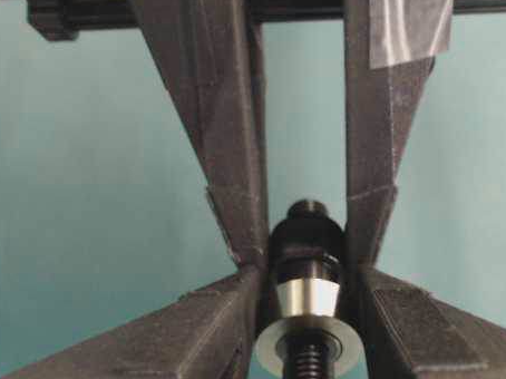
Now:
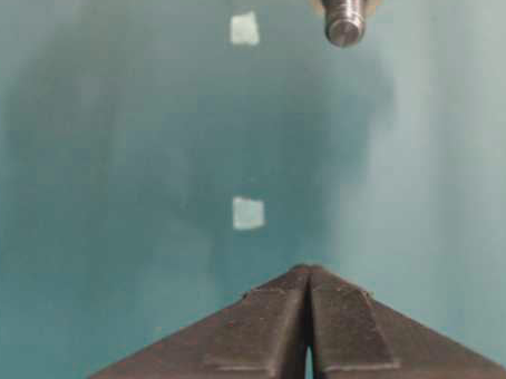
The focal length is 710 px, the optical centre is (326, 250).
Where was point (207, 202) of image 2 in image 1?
out of view
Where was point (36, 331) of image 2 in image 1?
out of view
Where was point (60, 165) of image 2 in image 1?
out of view
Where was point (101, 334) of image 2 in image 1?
out of view
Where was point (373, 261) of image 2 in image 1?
out of view
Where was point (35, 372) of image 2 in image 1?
out of view
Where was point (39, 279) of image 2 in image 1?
out of view
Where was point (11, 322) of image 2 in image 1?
out of view
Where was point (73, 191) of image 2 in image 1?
out of view
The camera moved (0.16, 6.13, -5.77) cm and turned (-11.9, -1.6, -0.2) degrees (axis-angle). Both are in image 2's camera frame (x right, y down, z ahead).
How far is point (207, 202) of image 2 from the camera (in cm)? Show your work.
In image 1: out of view, so can't triangulate
Depth ≈ 24.6 cm
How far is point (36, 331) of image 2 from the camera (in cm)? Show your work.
In image 1: out of view, so can't triangulate
Depth ≈ 22.6 cm
